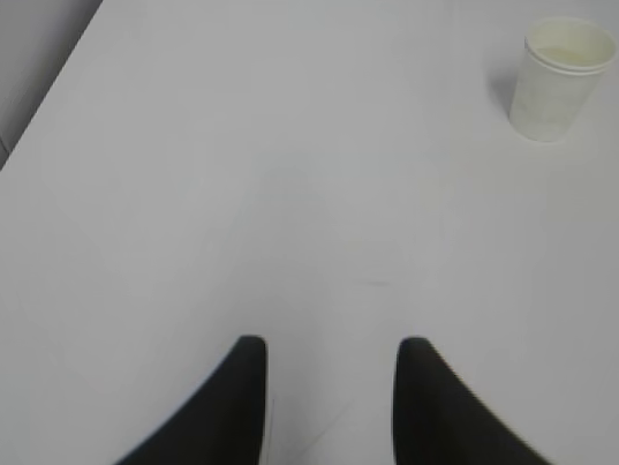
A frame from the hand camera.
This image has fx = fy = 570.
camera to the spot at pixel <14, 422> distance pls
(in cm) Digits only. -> 35.8
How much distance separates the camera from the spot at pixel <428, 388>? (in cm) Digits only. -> 9.6
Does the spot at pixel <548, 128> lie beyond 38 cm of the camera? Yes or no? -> yes
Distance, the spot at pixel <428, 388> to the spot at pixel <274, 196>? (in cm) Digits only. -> 37.5
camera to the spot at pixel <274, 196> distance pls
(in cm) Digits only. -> 46.4
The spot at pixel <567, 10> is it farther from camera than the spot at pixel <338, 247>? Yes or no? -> yes
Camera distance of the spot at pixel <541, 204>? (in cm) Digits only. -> 45.1
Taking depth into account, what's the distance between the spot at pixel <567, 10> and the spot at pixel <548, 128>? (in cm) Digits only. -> 21.9
